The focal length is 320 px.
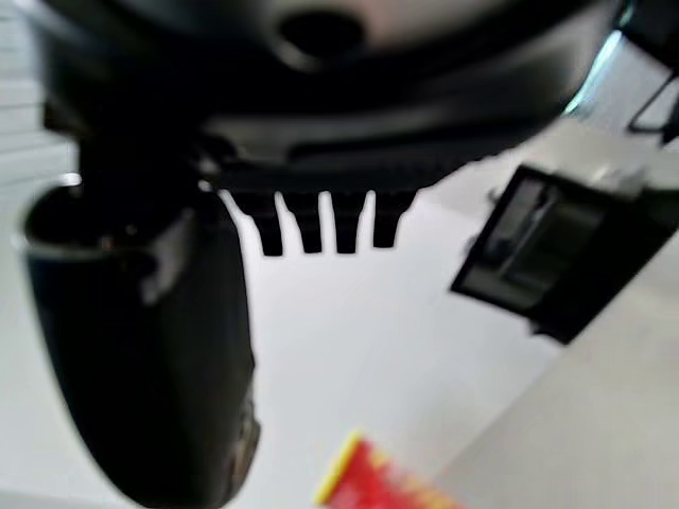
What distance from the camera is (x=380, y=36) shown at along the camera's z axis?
4.3 centimetres

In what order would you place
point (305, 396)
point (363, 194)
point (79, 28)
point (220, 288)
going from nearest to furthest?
point (79, 28) < point (220, 288) < point (363, 194) < point (305, 396)

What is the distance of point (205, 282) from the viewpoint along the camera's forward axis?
66 millimetres

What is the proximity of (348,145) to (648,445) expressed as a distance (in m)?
0.36

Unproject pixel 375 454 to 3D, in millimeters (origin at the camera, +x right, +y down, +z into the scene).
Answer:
(28, 146, 246)

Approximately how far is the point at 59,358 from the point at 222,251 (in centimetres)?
3.3

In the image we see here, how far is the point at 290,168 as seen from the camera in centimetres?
6.2

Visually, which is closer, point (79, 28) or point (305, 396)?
point (79, 28)

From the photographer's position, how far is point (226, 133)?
0.172ft

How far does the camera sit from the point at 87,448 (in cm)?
6.3

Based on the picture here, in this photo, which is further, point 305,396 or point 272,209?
point 305,396

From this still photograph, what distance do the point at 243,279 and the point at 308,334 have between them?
0.83m

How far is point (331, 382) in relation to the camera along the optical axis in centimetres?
83.5

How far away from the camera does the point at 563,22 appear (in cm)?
4.1

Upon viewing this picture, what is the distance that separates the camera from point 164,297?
5.5cm

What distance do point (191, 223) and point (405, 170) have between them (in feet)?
0.14

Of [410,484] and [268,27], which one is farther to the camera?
[410,484]

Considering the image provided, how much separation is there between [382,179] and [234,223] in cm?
3.7

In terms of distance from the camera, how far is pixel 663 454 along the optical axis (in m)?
0.24

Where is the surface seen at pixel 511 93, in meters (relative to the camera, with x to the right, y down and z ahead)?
(0.027, -0.027, 0.050)

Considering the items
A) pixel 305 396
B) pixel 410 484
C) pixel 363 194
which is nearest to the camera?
pixel 363 194

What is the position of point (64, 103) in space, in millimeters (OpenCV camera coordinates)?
(-42, -25, 48)

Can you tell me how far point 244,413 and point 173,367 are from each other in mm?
31
